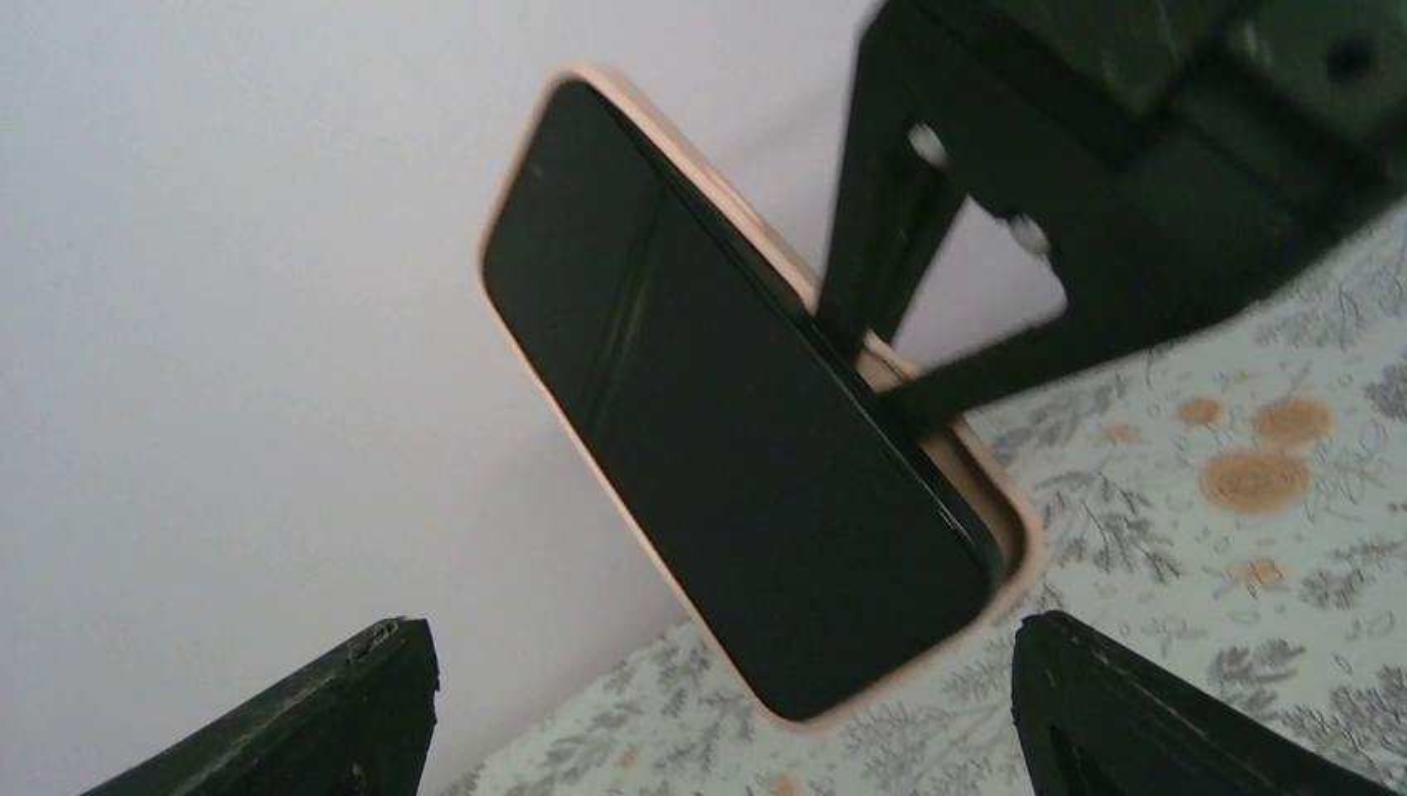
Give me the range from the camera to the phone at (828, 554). approx. 5.5 inches
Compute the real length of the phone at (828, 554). approx. 5.7 inches
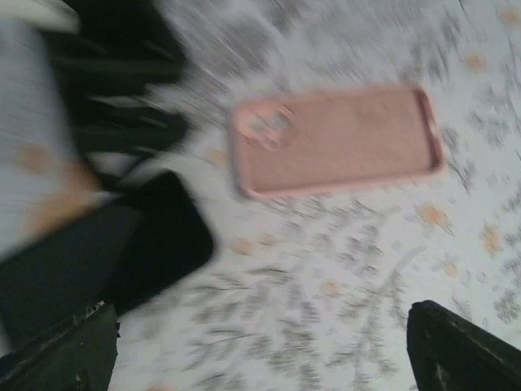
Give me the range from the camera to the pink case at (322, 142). approx. 10.6 inches
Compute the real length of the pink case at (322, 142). approx. 6.2 inches
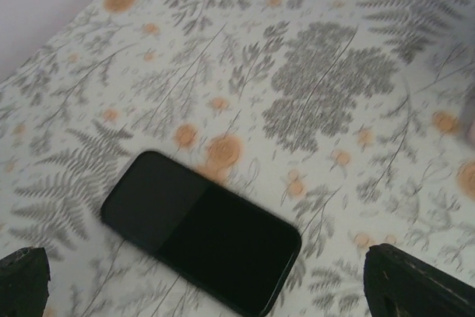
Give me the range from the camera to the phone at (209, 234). approx. 10.1 inches
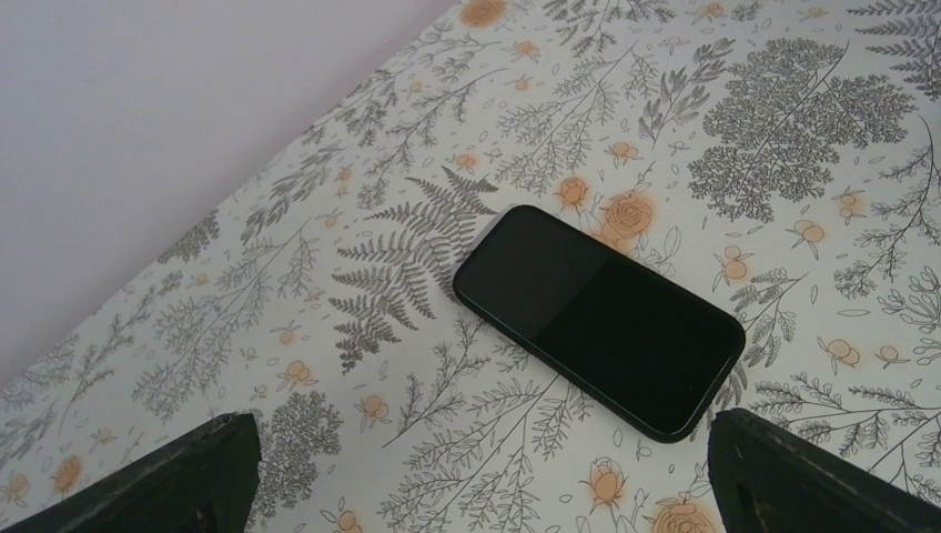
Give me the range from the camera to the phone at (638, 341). approx. 9.9 inches
